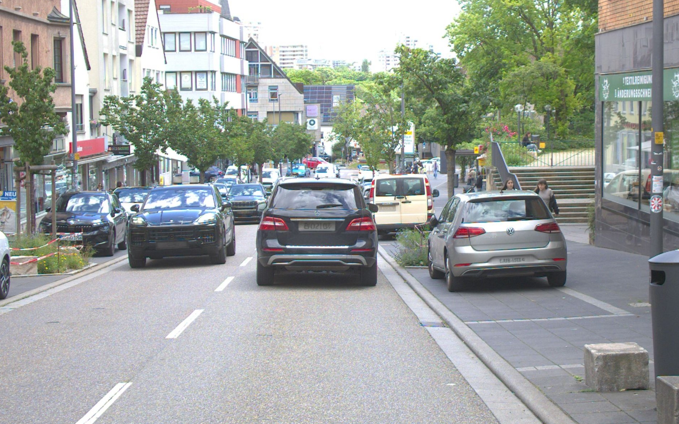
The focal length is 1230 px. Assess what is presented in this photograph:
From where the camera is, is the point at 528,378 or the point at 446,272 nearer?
the point at 528,378

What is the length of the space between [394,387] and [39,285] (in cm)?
1293

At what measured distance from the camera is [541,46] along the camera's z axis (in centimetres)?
6919

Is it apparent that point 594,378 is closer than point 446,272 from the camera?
Yes

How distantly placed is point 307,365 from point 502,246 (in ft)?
22.9

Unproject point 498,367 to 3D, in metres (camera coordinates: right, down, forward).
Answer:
(1.42, 1.38, 10.97)

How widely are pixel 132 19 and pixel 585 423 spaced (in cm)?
6227

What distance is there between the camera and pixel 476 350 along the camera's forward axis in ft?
40.9

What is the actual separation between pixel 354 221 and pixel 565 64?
4810 cm

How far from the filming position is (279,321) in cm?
1487

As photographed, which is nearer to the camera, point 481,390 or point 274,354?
point 481,390

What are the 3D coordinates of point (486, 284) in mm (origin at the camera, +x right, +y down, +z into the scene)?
(2146, 1047, 17989)

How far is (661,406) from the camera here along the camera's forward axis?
8.69 meters

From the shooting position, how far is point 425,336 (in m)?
13.6

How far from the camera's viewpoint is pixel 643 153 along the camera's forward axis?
27.0 metres

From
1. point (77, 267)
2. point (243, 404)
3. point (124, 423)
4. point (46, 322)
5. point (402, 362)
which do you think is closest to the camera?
point (124, 423)

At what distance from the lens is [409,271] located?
78.3 feet

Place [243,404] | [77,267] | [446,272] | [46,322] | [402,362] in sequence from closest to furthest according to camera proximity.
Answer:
[243,404] → [402,362] → [46,322] → [446,272] → [77,267]

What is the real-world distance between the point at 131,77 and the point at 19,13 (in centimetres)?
2829

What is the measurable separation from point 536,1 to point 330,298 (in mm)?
47041

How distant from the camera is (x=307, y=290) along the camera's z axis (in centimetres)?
1959

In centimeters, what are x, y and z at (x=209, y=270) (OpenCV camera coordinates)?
(-262, 117, 2483)

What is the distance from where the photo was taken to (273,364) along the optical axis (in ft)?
36.7
